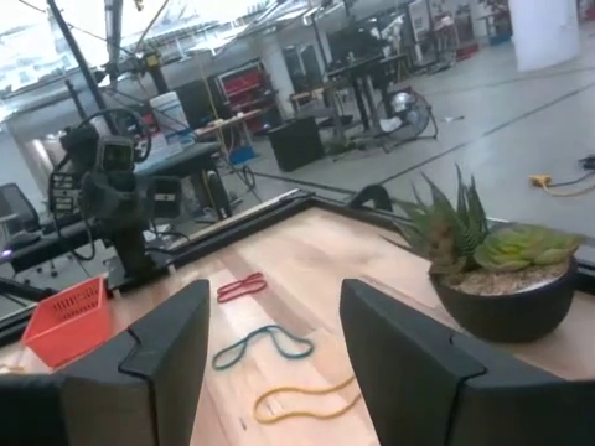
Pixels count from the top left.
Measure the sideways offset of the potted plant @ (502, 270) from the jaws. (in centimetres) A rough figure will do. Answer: 19 cm right
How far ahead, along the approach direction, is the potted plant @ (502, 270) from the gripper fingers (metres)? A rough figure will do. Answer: 0.17 m
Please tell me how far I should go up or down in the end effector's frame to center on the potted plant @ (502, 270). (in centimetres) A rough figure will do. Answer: 8 cm down
